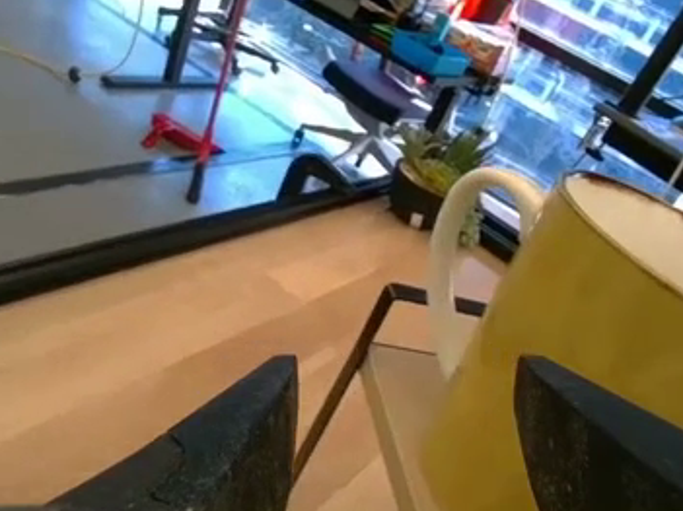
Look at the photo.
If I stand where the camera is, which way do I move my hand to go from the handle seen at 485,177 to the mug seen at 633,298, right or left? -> Right.
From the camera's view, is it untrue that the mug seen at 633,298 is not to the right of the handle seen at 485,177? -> Yes.
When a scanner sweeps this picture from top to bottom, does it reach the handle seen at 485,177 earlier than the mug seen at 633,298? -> Yes.
